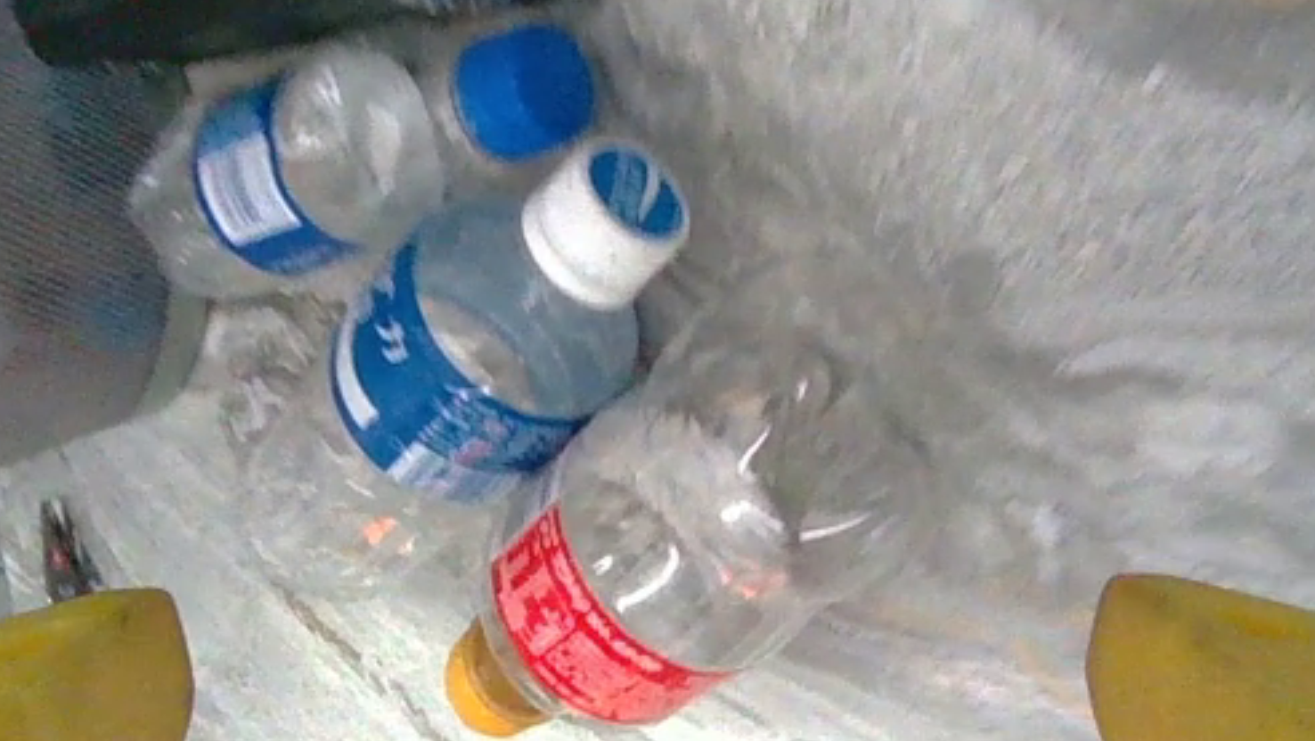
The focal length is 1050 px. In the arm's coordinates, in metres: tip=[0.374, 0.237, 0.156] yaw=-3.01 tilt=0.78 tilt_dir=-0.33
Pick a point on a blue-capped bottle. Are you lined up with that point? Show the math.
Blue-capped bottle: pixel (306, 159)
Where the gripper would land, going straight down: (1116, 355)
Error right in the picture ≈ -0.175 m
Error up in the picture ≈ 0.036 m
Picture right, in the arm's axes = (cos(yaw), sin(yaw)) = (cos(-3.01), sin(-3.01)) = (-0.991, -0.131)
Picture up, in the arm's axes = (-sin(yaw), cos(yaw)) = (0.131, -0.991)
Move = error right × picture right + error up × picture up = -0.175 × (-0.991, -0.131) + 0.036 × (0.131, -0.991) = (0.178, -0.013) m
Target = tip + move = (0.374, 0.237) + (0.178, -0.013) = (0.552, 0.224) m
Distance to move = √(0.178² + (-0.013)²) = 0.178 m
Lined up (within 0.02 m)? 0.178 ≥ 0.02, so no
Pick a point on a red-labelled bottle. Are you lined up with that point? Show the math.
Red-labelled bottle: pixel (680, 560)
Where the gripper would land, going straight down: (1116, 355)
Error right in the picture ≈ -0.058 m
Error up in the picture ≈ -0.037 m
Picture right, in the arm's axes = (cos(yaw), sin(yaw)) = (cos(-3.01), sin(-3.01)) = (-0.991, -0.131)
Picture up, in the arm's axes = (-sin(yaw), cos(yaw)) = (0.131, -0.991)
Move = error right × picture right + error up × picture up = -0.058 × (-0.991, -0.131) + (-0.037) × (0.131, -0.991) = (0.053, 0.044) m
Target = tip + move = (0.374, 0.237) + (0.053, 0.044) = (0.427, 0.281) m
Distance to move = √(0.053² + 0.044²) = 0.069 m
Lined up (within 0.02 m)? 0.069 ≥ 0.02, so no
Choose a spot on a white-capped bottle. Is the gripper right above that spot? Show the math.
White-capped bottle: pixel (479, 333)
Where the gripper would land, going straight down: (1116, 355)
Error right in the picture ≈ -0.111 m
Error up in the picture ≈ 0.001 m
Picture right, in the arm's axes = (cos(yaw), sin(yaw)) = (cos(-3.01), sin(-3.01)) = (-0.991, -0.131)
Picture up, in the arm's axes = (-sin(yaw), cos(yaw)) = (0.131, -0.991)
Move = error right × picture right + error up × picture up = -0.111 × (-0.991, -0.131) + 0.001 × (0.131, -0.991) = (0.110, 0.014) m
Target = tip + move = (0.374, 0.237) + (0.110, 0.014) = (0.484, 0.251) m
Distance to move = √(0.110² + 0.014²) = 0.111 m
Lined up (within 0.02 m)? 0.111 ≥ 0.02, so no
